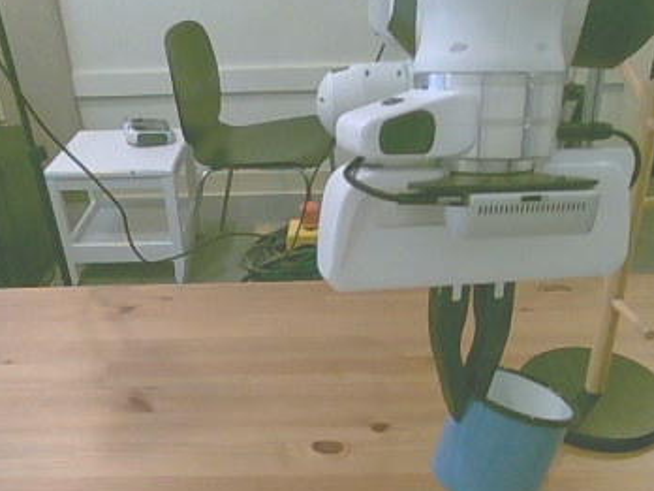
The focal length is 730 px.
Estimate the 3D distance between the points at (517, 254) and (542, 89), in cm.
10.2
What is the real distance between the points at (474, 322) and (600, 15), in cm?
20.6
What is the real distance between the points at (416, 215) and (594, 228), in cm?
11.8
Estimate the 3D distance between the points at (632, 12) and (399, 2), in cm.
14.4
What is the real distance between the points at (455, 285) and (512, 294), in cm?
4.0
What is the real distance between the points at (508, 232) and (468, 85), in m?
0.10
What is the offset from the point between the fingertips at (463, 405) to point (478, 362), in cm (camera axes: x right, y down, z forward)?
0.5, -3.1, -2.3
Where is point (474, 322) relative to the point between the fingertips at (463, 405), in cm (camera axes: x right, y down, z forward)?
0.2, -5.8, -2.2
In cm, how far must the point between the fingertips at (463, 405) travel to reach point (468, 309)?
7.6
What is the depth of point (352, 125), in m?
0.42
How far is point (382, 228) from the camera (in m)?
0.43
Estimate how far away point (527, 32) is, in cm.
38.6
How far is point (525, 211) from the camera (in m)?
0.45
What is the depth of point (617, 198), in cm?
45.4
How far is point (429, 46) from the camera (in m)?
0.41
